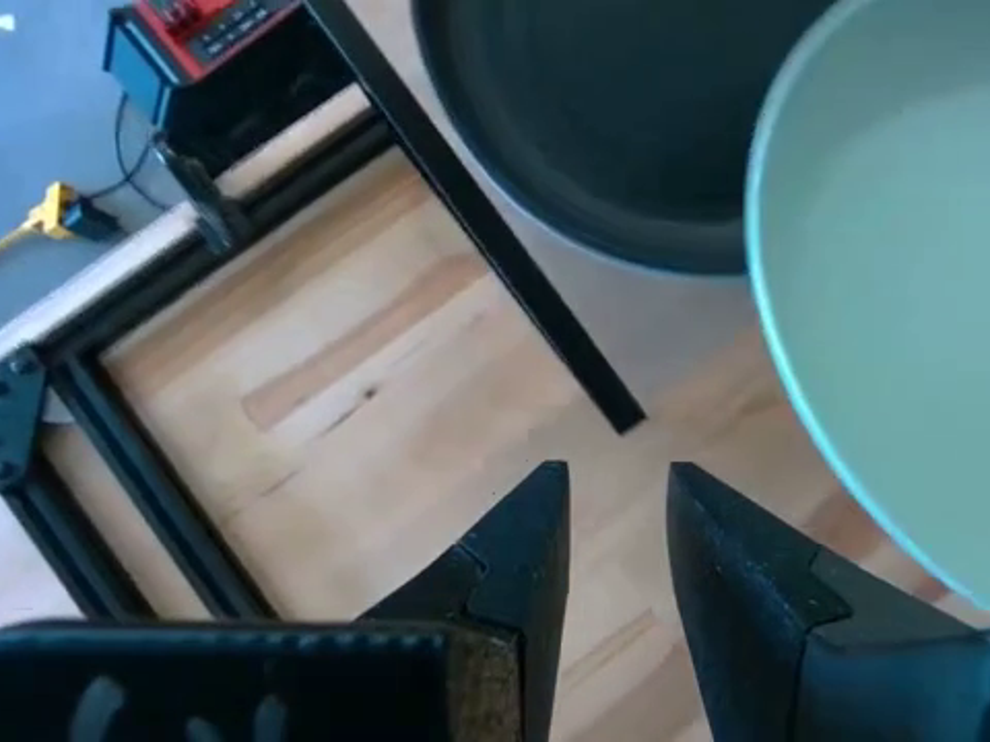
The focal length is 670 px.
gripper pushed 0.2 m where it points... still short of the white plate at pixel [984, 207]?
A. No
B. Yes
A.
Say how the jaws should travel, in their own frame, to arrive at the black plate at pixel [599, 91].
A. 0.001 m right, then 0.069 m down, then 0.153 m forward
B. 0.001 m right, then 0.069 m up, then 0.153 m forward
B.
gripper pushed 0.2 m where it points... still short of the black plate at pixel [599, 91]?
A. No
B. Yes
A.
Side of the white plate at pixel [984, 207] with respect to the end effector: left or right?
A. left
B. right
B.
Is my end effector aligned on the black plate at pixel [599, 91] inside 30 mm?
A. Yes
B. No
B.
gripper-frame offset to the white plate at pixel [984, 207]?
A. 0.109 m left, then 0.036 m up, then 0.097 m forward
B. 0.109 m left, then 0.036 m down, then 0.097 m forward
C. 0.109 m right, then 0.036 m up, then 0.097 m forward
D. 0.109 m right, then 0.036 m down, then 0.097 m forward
C.
